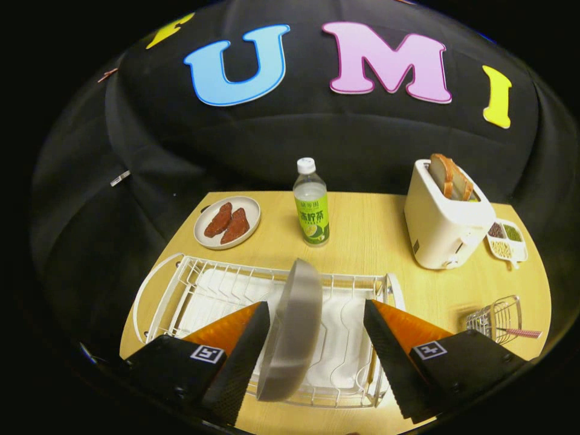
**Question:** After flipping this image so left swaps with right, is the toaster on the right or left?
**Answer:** Left

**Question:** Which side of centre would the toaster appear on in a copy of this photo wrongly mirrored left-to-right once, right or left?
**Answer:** Left

